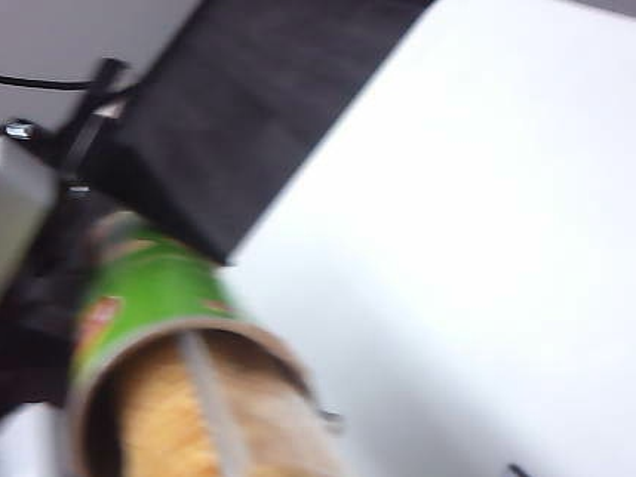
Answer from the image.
(1) What's the straight distance from the white desk near (x=518, y=228) over to point (x=610, y=402) in centimeters?
Solution: 12.5cm
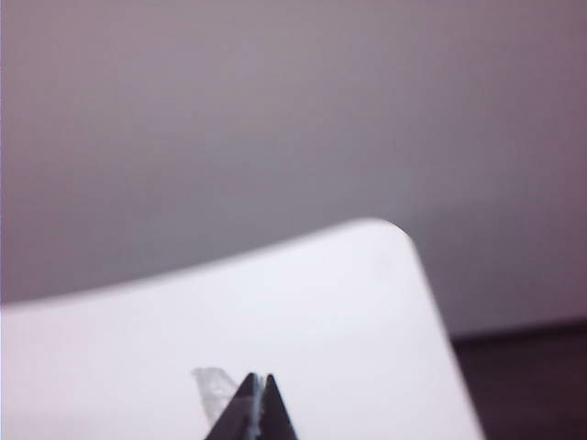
(2) What's the straight distance from point (x=224, y=68) over to point (x=364, y=387) in centimeters?
Solution: 52.6cm
